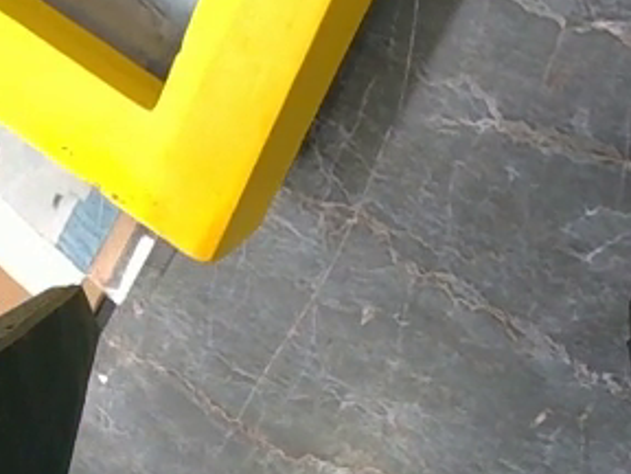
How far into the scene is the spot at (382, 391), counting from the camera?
19.9 cm
